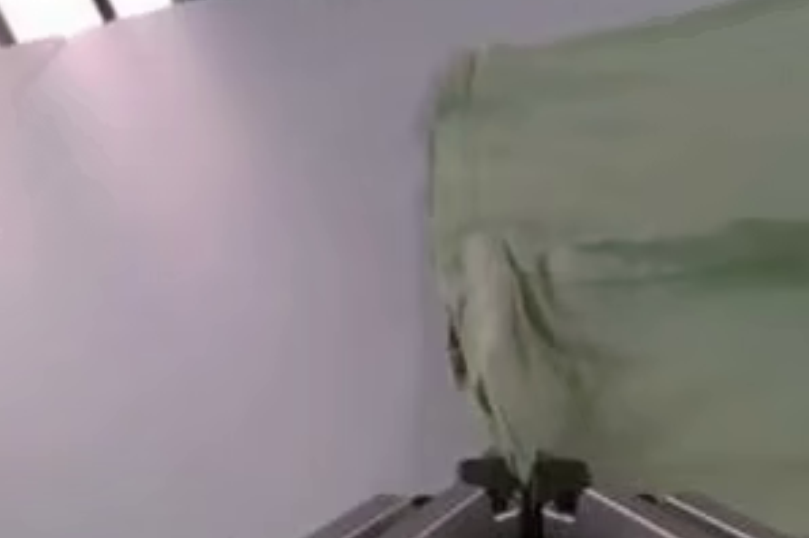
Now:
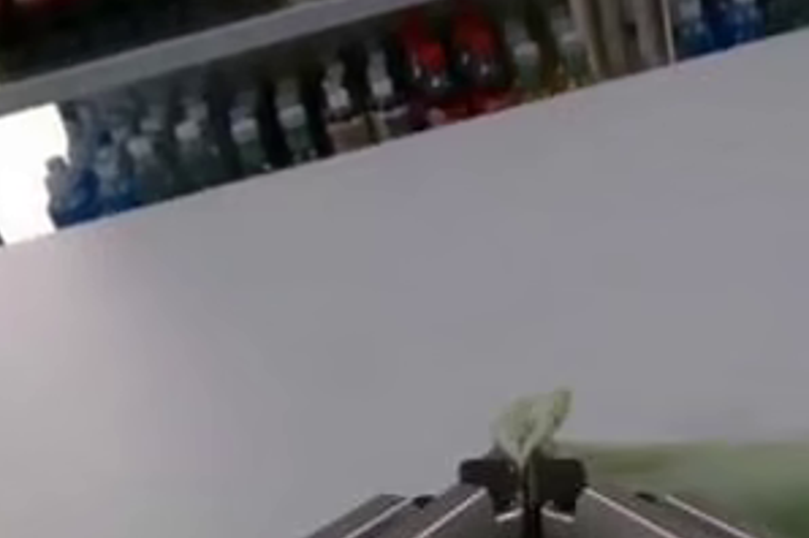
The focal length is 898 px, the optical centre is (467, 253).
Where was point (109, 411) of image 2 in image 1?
[200, 139]
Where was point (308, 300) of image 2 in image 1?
[376, 56]
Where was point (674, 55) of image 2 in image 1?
out of view
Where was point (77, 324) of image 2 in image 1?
[179, 77]
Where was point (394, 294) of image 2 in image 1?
[452, 51]
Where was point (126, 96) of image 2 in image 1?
out of view
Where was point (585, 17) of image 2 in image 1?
out of view
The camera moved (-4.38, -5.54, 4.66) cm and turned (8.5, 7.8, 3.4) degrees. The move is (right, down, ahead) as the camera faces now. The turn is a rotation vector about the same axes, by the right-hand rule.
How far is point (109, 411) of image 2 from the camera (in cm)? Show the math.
In image 1: (200, 139)
Lens distortion: small
Corrected for the turn = (200, 139) rotated by (-8.5, -7.8, -3.4) degrees = (60, 291)
Shift in y = 291 − 411 = -120 px
Pixels from centre = 291 − 253 = 38 px
Depth = (focal length × move down − pixels from centre × move ahead) / shift = (898 × (-5.54) − 38 × 4.66) / (-120) = (-4974.92 − 177.08) / (-120) = -5152 / (-120) = 42.9 cm
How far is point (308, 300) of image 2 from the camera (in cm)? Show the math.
In image 1: (376, 56)
Lens distortion: small
Corrected for the turn = (376, 56) rotated by (-8.5, -7.8, -3.4) degrees = (245, 199)
Shift in y = 199 − 300 = -101 px
Pixels from centre = 199 − 253 = -54 px
Depth = (focal length × move down − pixels from centre × move ahead) / shift = (898 × (-5.54) − (-54) × 4.66) / (-101) = (-4974.92 − (-251.64)) / (-101) = -4723.28 / (-101) = 46.8 cm
